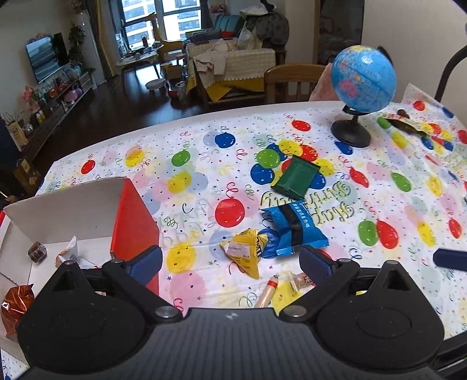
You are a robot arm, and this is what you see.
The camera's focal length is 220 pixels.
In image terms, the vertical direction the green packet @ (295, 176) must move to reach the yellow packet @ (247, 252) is down.
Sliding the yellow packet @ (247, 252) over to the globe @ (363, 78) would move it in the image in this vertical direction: up.
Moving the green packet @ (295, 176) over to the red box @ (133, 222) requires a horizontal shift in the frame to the left.
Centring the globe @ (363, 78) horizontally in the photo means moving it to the left.
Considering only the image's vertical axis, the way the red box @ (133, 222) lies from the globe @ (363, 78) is down.
